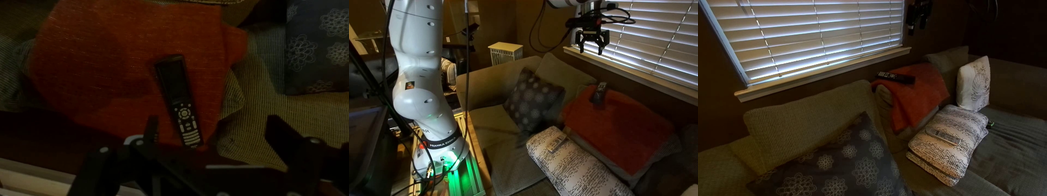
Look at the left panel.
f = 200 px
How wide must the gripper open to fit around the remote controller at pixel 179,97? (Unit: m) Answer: The remote controller at pixel 179,97: about 0.053 m.
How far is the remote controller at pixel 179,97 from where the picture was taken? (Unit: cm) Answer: The depth is 41.2 cm.
